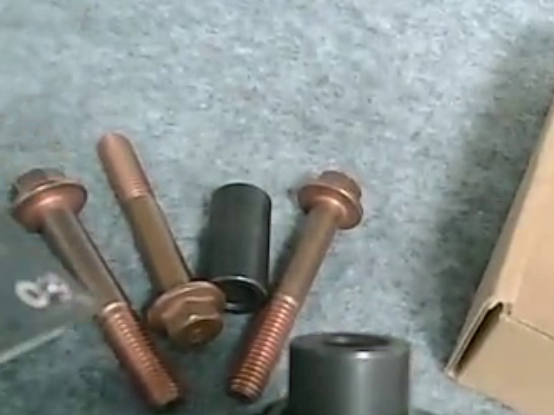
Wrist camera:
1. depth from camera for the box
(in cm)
18.8cm
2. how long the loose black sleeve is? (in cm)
3.7cm
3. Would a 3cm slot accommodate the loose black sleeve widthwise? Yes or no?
yes
